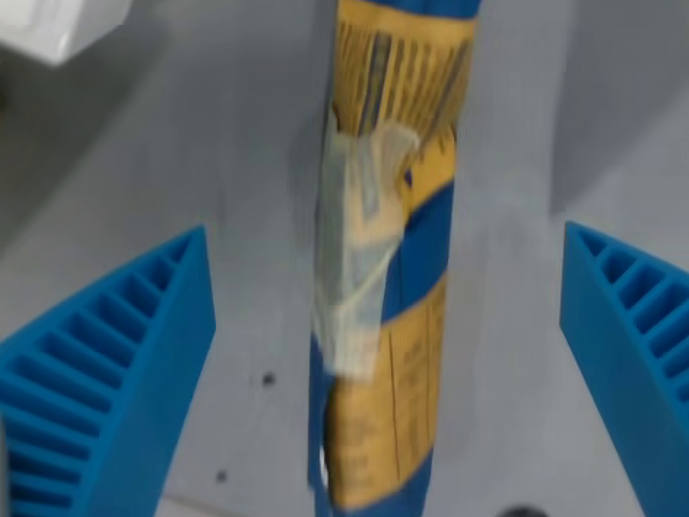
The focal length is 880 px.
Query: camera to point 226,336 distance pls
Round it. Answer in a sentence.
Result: Seen from the camera, point 226,336 lies at a depth of 24cm.
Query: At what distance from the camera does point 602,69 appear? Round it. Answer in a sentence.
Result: The z-distance from the camera to point 602,69 is 20cm.
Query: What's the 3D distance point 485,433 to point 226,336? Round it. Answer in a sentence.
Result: The distance from point 485,433 to point 226,336 is 8cm.
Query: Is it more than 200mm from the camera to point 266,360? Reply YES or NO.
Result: YES
